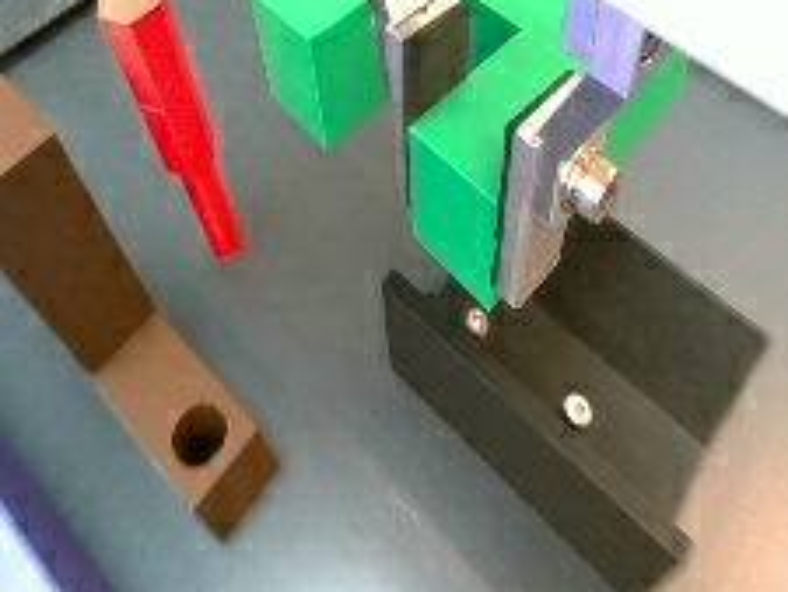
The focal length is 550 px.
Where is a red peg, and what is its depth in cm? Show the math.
Position in the image: (134, 15)
Endpoints: (148, 127), (202, 104)
Size in pixels = sqrt((202 - 148)^2 + (127 - 104)^2) = 59 px
Physical size ≈ 2.1 cm
Distance from the camera = focal length * physical size / size in pixels = 550 * 2.1 / 59 = 19.6 cm
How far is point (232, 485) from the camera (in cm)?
19.8
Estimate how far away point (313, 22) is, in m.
0.17
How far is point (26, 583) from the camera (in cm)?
15.2
